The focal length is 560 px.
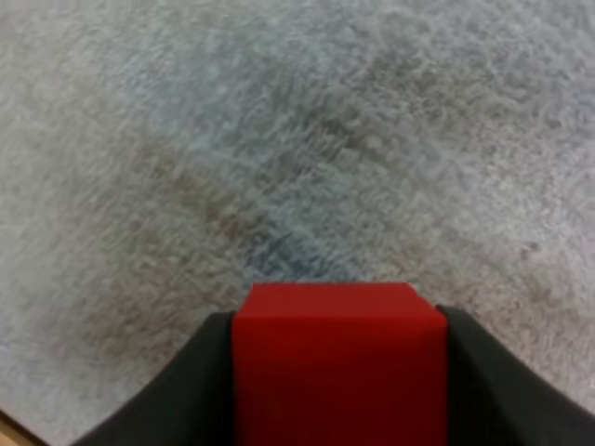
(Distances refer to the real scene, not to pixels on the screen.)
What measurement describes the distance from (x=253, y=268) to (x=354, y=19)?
97 mm

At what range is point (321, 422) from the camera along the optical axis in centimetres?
11.2

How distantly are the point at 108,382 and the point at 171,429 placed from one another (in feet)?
0.454

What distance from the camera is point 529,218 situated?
0.205 meters

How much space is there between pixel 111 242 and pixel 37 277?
0.095 ft

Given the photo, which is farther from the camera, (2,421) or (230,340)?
(2,421)

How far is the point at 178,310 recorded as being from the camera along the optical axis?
20.3cm

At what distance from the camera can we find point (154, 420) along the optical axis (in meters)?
0.082

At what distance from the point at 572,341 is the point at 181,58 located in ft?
0.568

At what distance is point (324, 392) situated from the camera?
0.112 metres

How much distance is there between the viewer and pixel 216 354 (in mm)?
104

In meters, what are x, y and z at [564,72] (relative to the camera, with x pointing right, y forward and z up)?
(0.094, 0.205, 0.057)

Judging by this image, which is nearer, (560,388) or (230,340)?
(230,340)

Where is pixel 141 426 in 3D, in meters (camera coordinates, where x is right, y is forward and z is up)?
(-0.023, 0.081, -0.027)

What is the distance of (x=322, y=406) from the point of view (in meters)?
0.112

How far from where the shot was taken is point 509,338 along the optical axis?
0.676ft

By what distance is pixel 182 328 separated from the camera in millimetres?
203

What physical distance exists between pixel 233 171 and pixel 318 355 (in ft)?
0.349

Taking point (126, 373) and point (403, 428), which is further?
point (126, 373)

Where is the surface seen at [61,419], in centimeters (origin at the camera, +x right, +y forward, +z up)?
(-8.7, 20.5, -6.8)

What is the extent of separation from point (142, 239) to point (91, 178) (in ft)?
0.092
